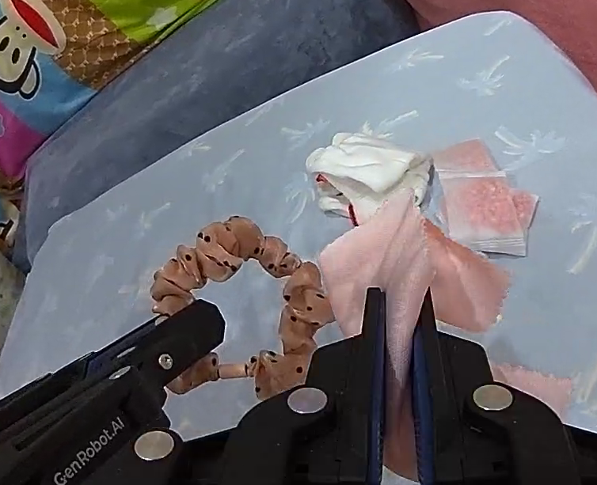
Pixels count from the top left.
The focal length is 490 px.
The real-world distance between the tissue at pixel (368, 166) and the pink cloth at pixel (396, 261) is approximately 0.186 meters.
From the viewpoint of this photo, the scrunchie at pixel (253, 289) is 0.345 meters away.
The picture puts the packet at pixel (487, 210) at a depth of 0.251 meters.
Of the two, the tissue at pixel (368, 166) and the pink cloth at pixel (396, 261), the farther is the tissue.
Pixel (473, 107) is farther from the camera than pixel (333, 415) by 0.260 meters.
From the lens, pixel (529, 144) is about 0.290 meters away.
